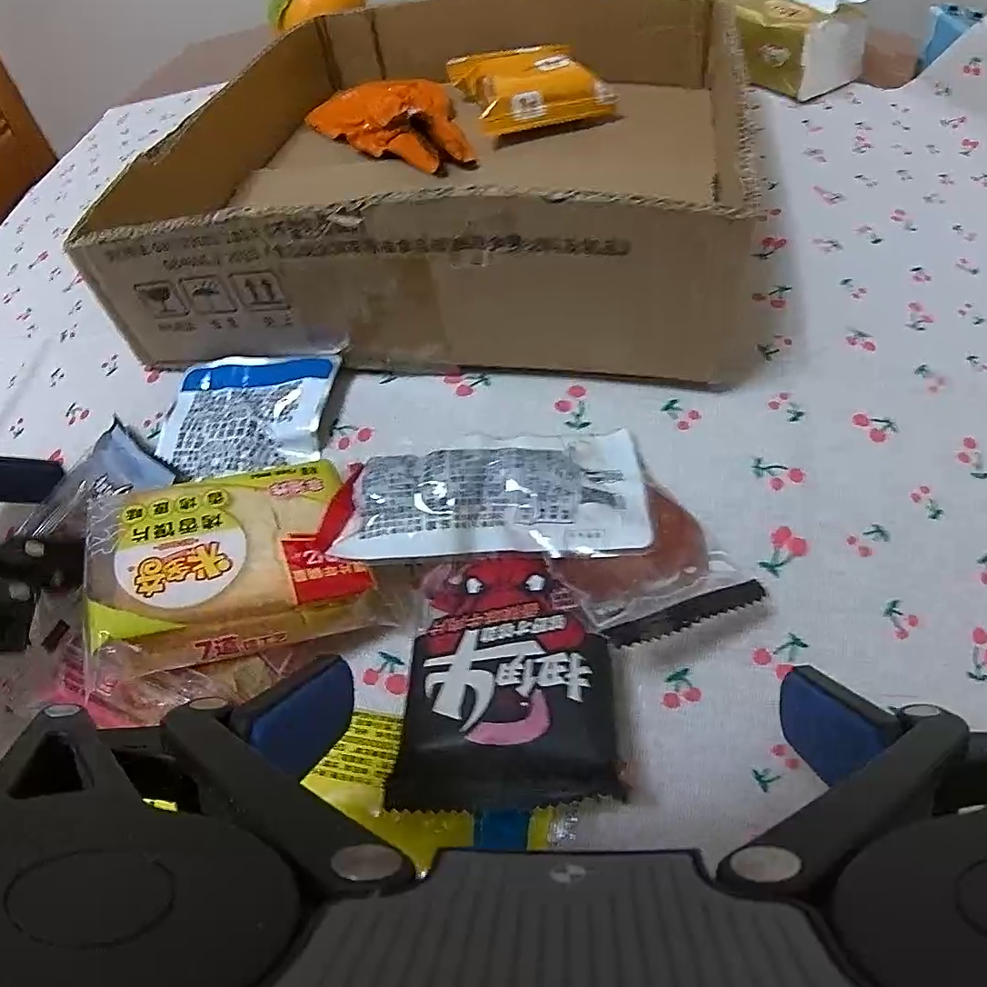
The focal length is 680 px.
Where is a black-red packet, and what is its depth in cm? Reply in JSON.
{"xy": [514, 705], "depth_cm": 15.8}
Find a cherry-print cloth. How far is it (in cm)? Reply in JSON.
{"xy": [955, 433], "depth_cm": 22.3}
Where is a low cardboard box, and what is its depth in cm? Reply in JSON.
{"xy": [446, 287], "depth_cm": 20.4}
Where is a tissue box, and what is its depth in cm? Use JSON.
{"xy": [800, 40], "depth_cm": 31.6}
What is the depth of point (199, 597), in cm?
15.6
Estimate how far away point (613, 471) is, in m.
0.208
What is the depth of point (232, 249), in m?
0.193
